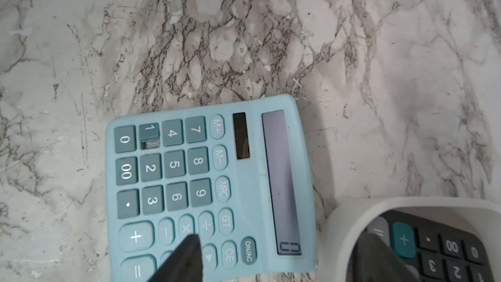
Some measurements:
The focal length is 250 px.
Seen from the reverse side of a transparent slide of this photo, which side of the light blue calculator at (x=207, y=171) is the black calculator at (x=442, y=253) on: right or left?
left
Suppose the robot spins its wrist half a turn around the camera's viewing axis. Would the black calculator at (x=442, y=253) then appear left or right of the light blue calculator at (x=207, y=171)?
left
